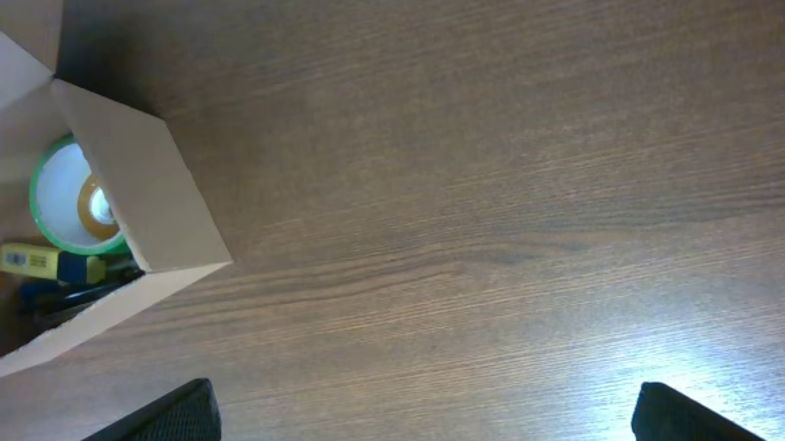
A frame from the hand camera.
gripper to the box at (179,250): go left or go right?
A) left
B) right
Answer: A) left
Along the tool's pointing axis, how far past the tip is the green tape roll?
A) 5.9cm
B) 12.2cm
C) 25.5cm
D) 53.2cm
Answer: C) 25.5cm
Should the TCP slide left or right to align with the green tape roll?
A) right
B) left
Answer: B) left
